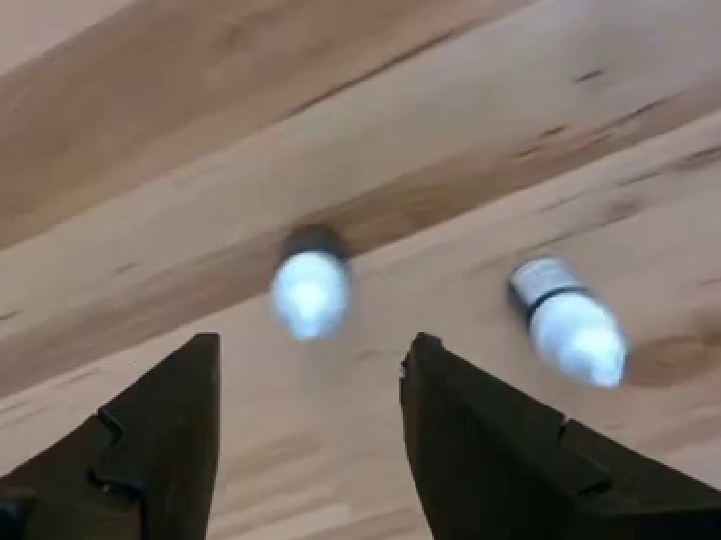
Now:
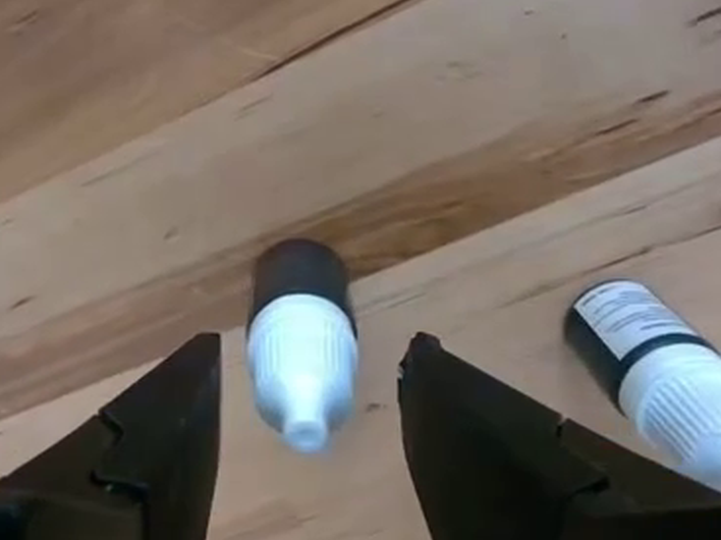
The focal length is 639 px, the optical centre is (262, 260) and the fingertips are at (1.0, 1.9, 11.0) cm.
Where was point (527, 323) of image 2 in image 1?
[478, 290]
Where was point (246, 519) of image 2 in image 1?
[271, 446]
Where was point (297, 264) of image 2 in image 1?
[312, 245]
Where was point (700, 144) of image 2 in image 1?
[591, 162]
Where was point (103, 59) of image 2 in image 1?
[185, 104]
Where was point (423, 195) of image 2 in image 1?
[402, 196]
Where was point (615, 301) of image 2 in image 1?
[537, 271]
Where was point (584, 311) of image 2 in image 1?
[518, 281]
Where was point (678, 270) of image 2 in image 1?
[587, 250]
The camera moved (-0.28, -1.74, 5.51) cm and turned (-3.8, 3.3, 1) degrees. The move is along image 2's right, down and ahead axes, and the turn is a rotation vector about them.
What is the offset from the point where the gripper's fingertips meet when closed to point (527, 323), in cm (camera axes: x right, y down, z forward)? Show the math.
Same point in image 1: (478, 290)
Lens distortion: small
Without the rotation = (478, 290) rotated by (3.8, -3.3, -1) degrees = (438, 244)
Shift in x = 438 - 527 = -89 px
Pixels from centre = 438 - 262 = 176 px
Depth = (focal length * move right - pixels from centre * move ahead) / shift = (639 * (-0.28) - 176 * 5.51) / (-89) = (-178.92 - 969.76) / (-89) = -1148.68 / (-89) = 12.9 cm
Right of the camera = (x - centre x) * depth / focal length = (527 - 262) * 12.9 / 639 = 5.3 cm
Down from the camera = (y - centre y) * depth / focal length = (323 - 260) * 12.9 / 639 = 1.3 cm
From the fingertips = (right, down, depth) - fingertips = (5.3, 1.3, 12.9) - (1.0, 1.9, 11.0) = (4.3, -0.6, 1.9) cm
Between the fingers? no
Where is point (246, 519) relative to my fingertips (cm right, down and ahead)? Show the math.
Same point in image 1: (271, 446)
Lens distortion: small
Without the rotation = (271, 446) rotated by (3.8, -3.3, -1) degrees = (237, 401)
Shift in y = 401 - 519 = -118 px
Pixels from centre = 401 - 260 = 141 px
Depth = (focal length * move down - pixels from centre * move ahead) / shift = (639 * (-1.74) - 141 * 5.51) / (-118) = (-1111.86 - 776.91) / (-118) = -1888.77 / (-118) = 16.0 cm
Right of the camera = (x - centre x) * depth / focal length = (246 - 262) * 16.0 / 639 = -0.4 cm
Down from the camera = (y - centre y) * depth / focal length = (519 - 260) * 16.0 / 639 = 6.5 cm
From the fingertips = (right, down, depth) - fingertips = (-0.4, 6.5, 16.0) - (1.0, 1.9, 11.0) = (-1.4, 4.6, 5.0) cm
Between the fingers? no
